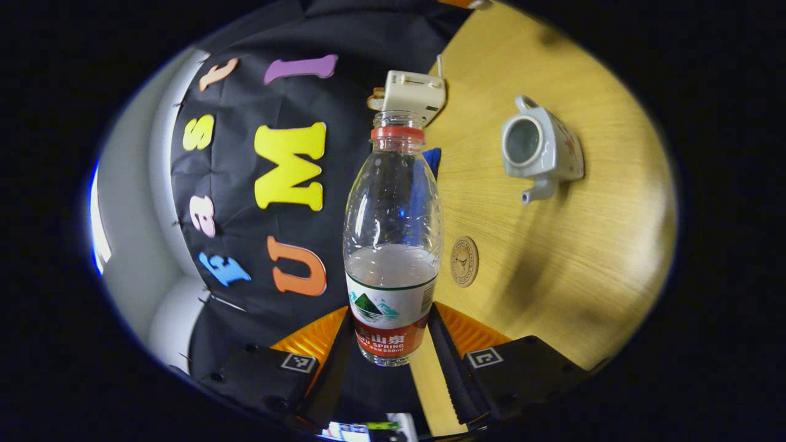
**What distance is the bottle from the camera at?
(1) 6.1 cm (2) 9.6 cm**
2

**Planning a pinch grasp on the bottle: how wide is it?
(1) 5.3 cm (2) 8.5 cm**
1

